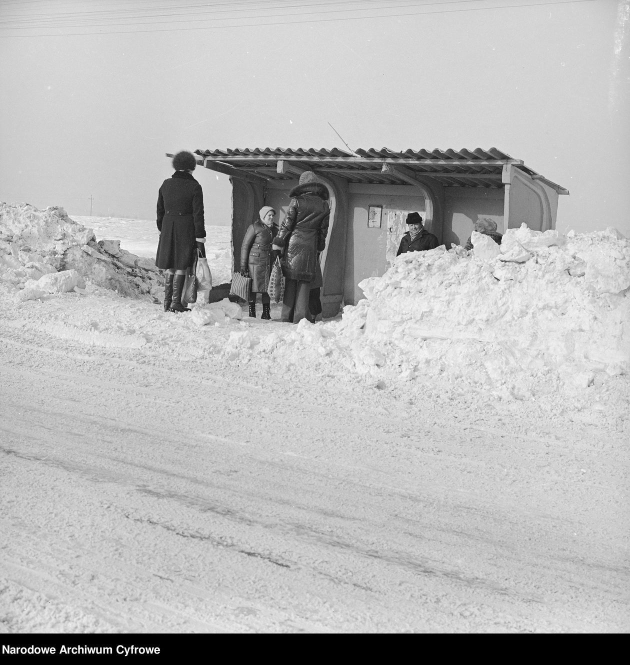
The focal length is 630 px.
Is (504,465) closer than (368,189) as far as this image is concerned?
Yes

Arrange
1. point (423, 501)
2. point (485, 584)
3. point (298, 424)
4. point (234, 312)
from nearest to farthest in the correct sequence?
1. point (485, 584)
2. point (423, 501)
3. point (298, 424)
4. point (234, 312)

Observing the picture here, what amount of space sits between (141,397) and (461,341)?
2944mm

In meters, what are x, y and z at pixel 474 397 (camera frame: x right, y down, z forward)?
(1.29, 0.53, 5.15)

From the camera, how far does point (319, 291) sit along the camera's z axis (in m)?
9.57

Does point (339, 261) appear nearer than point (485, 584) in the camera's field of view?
No

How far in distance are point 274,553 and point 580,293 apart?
4.24 m

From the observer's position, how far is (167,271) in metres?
8.03

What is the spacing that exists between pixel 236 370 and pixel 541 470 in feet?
9.30

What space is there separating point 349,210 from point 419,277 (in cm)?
370

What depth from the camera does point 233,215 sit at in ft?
35.7

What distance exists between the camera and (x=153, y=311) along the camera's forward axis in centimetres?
757

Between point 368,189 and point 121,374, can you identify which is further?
point 368,189

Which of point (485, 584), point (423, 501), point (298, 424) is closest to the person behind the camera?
point (485, 584)

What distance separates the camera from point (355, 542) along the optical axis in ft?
9.96

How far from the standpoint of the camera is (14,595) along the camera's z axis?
2.53m

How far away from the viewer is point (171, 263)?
785cm

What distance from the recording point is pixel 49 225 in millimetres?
11180

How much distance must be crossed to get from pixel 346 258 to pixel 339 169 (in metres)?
1.54

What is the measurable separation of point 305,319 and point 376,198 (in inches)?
164

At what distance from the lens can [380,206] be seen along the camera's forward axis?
10156 mm

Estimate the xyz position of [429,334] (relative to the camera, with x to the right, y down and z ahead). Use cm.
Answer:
(113, 2, 625)

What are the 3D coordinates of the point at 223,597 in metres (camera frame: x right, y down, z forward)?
(-0.37, 1.07, 2.56)
